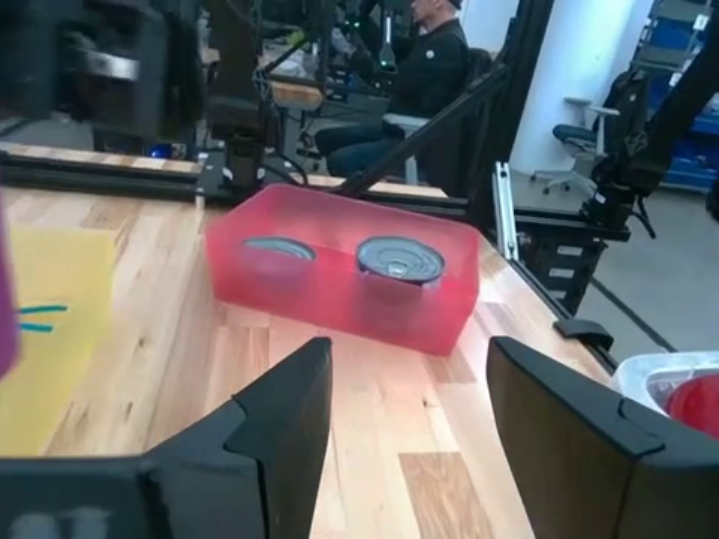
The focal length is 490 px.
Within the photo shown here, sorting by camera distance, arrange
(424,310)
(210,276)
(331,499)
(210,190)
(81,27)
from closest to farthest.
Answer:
(81,27)
(331,499)
(424,310)
(210,276)
(210,190)

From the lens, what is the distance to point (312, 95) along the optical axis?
72.50 inches

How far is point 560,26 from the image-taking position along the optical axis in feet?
11.455

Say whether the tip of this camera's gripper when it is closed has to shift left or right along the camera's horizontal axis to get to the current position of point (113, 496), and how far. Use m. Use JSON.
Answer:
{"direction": "left", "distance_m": 0.031}

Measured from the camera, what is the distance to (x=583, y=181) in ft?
12.261

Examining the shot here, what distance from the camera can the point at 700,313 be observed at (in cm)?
256.6

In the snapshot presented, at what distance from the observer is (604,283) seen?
2742 millimetres

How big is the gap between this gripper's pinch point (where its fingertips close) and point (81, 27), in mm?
215

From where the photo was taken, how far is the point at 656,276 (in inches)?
116.18

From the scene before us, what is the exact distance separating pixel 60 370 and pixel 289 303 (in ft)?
0.622

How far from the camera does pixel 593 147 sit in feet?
12.152

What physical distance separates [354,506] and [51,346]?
0.219 m

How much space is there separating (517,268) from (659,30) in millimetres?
4042

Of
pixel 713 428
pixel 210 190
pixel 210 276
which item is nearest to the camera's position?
pixel 713 428

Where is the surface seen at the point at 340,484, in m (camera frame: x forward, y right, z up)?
(0.304, -0.012, -0.136)

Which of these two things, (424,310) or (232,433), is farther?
(424,310)

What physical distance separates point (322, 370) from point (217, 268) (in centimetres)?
38.8

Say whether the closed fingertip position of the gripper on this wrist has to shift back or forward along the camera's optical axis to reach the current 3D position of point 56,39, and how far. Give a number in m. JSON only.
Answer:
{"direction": "forward", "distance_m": 0.097}

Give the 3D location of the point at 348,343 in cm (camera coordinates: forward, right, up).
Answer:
(44.1, -1.0, -6.7)

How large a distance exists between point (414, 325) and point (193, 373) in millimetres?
189

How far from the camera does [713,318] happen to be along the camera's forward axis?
8.374 feet

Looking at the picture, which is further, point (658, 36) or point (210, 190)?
point (658, 36)

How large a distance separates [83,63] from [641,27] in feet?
14.318

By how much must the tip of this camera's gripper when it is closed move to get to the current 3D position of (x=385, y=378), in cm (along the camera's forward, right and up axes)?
(29.6, 0.9, -7.1)

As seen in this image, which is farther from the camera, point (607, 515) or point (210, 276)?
point (210, 276)

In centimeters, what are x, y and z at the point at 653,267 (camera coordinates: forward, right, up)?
(307.0, 190.8, 1.4)

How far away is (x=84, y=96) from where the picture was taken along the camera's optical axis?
0.732ft
